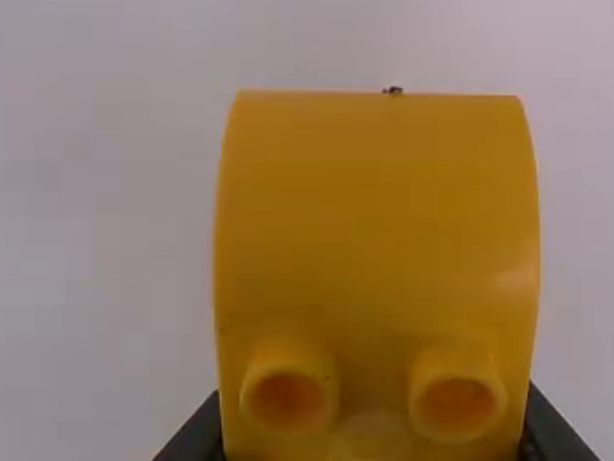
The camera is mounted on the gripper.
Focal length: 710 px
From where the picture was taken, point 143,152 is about six inches away.
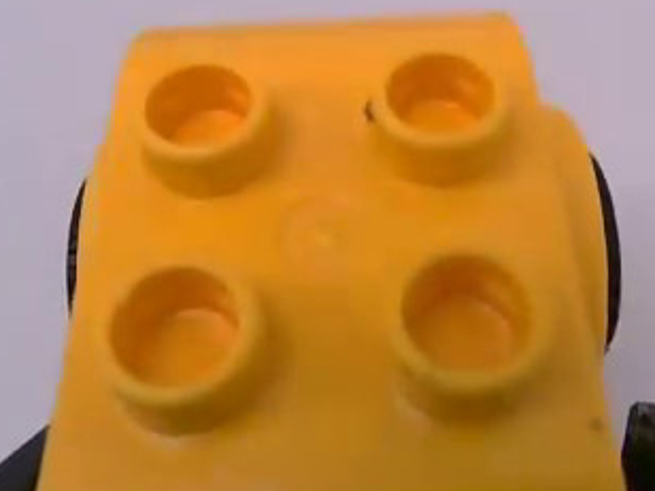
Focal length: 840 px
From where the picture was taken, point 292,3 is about eight inches away.
